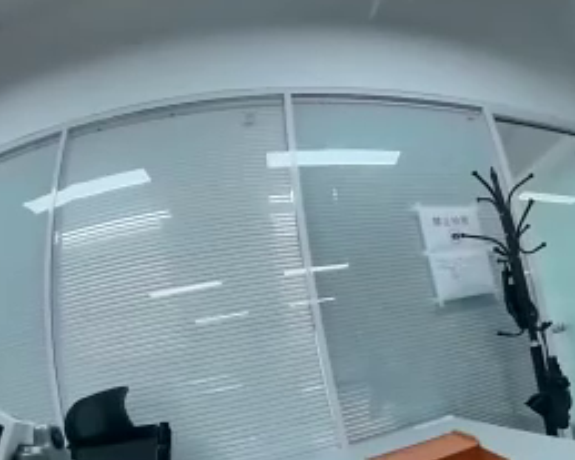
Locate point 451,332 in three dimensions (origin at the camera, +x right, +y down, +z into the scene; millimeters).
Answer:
(693, 426, 1286)

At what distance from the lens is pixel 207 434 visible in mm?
1172

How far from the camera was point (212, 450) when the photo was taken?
1147 mm

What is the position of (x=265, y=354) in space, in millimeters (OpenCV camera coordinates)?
(-104, 464, 1283)

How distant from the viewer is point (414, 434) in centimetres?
101.7

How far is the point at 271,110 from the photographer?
1764 mm

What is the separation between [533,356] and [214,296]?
1.300 meters

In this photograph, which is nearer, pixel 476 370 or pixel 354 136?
pixel 476 370

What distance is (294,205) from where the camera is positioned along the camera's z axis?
60.49 inches

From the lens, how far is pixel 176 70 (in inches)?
76.01

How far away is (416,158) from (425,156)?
5.5 cm

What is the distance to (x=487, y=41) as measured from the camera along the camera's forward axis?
2.094m

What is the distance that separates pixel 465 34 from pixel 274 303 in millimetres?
2195

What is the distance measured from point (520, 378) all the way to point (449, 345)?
0.416 metres

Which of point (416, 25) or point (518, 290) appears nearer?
point (518, 290)

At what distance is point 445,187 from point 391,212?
0.327 m

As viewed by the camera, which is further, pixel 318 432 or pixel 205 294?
pixel 205 294

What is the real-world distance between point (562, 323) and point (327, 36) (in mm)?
2460

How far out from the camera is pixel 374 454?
2.976ft

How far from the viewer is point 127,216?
5.106ft

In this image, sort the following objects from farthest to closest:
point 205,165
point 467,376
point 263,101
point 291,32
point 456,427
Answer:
point 291,32 > point 263,101 > point 205,165 > point 467,376 > point 456,427

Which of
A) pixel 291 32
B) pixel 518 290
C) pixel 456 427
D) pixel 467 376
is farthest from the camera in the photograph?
pixel 291 32

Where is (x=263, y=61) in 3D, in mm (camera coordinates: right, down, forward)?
(-171, -908, 1927)
